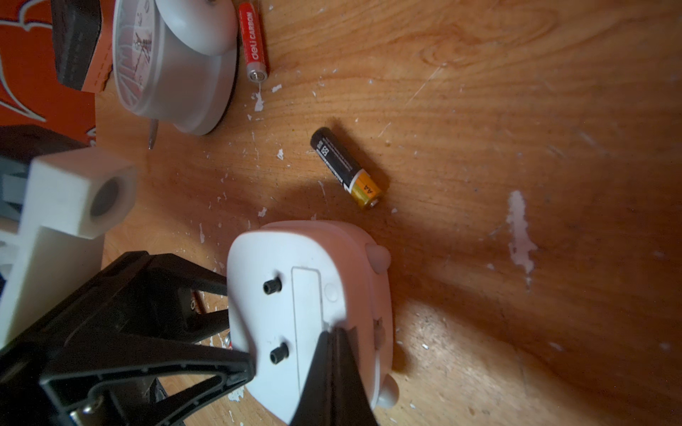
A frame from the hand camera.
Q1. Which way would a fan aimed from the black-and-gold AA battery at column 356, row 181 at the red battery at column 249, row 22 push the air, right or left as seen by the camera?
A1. left

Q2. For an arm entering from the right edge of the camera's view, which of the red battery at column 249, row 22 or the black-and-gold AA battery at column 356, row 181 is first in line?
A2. the black-and-gold AA battery

